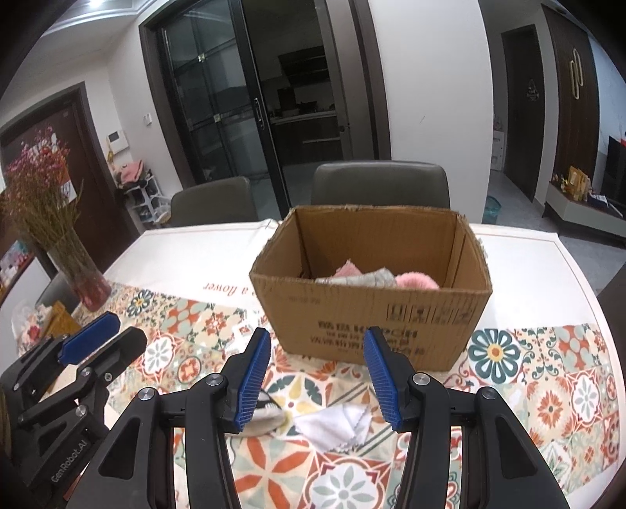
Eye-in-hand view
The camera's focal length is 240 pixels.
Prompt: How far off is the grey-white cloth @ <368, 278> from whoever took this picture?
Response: 0.237 m.

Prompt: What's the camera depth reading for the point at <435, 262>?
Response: 0.328 m.

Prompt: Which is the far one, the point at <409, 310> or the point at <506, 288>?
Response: The point at <506, 288>.

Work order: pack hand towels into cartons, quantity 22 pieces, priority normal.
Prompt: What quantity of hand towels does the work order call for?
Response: 22 pieces

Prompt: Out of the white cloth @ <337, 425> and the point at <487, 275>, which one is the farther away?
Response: The white cloth @ <337, 425>.

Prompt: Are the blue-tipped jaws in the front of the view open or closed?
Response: Open

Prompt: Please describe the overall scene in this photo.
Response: A cardboard box with some soft pink and whitish items inside sits on a dining table covered partly by a colourful tile-patterned cloth. Black gripper parts with blue tips reach in from the bottom and left. Behind the table are grey chairs, a dark-framed glass door and a hallway in a home.

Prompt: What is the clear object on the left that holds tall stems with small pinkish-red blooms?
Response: A glass vase

